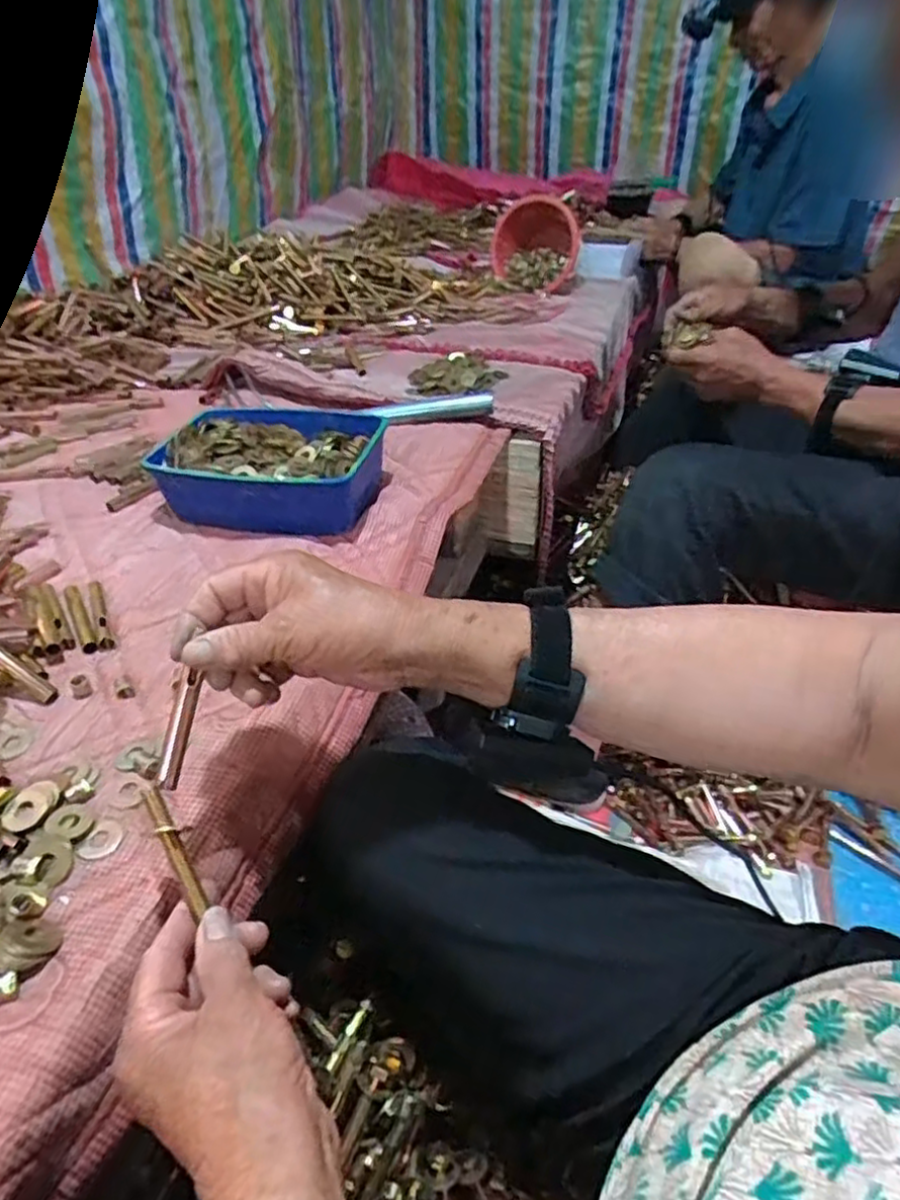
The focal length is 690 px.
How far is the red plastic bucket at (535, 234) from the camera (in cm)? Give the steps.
Edge pixels: (546, 194), (547, 292)
Physical size ~ 18.9 cm
Apparent size = sqrt((547 - 546)**2 + (292 - 194)**2) = 98 px
Depth = focal length * physical size / apparent size = 690 * 18.9 / 98 = 133.1 cm
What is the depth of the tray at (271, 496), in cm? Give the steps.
Edge pixels: (144, 460), (382, 477)
Physical size ~ 23.2 cm
Apparent size = sqrt((382 - 144)**2 + (477 - 460)**2) = 239 px
Depth = focal length * physical size / apparent size = 690 * 23.2 / 239 = 67.0 cm
